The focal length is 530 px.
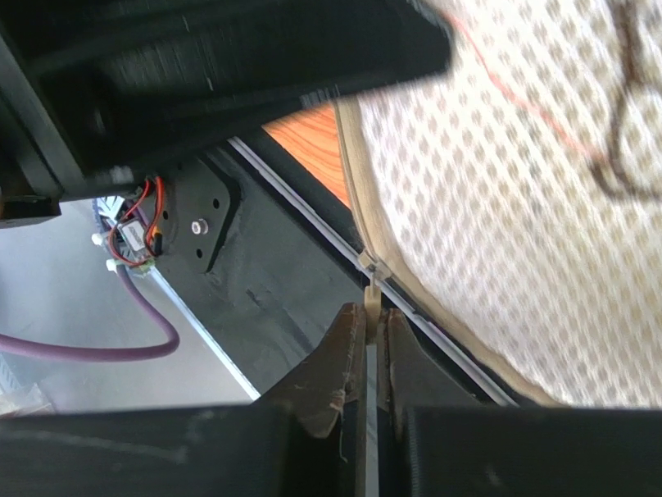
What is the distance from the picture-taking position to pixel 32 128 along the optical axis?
0.341ft

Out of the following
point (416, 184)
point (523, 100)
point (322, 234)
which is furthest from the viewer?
point (322, 234)

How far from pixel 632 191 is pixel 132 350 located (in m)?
0.24

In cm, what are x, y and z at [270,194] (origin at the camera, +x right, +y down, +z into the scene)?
(-3.4, -3.1, 30.8)

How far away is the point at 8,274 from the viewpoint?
608mm

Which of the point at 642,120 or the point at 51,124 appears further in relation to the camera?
the point at 642,120

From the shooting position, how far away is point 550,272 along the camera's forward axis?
20.7 cm

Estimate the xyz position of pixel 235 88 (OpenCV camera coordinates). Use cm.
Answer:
(-1.9, -3.3, 11.0)

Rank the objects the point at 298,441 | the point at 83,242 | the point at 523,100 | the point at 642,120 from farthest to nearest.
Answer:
the point at 83,242 > the point at 523,100 > the point at 642,120 > the point at 298,441

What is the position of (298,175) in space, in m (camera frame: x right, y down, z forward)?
(-0.017, -0.040, 0.295)

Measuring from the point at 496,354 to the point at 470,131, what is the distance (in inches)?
3.89

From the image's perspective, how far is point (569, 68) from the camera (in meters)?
0.19

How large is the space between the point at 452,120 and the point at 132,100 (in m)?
0.15

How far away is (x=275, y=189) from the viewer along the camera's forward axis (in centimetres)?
30.8

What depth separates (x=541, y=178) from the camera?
0.20 metres

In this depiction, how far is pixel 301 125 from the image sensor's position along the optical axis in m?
0.28

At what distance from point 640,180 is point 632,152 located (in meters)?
0.01

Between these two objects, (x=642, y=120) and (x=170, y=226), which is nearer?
(x=642, y=120)

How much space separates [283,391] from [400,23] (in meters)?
0.08

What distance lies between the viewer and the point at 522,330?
220 mm

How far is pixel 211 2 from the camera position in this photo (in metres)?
0.10

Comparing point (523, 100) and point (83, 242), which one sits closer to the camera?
point (523, 100)

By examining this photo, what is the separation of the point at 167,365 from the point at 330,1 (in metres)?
0.36
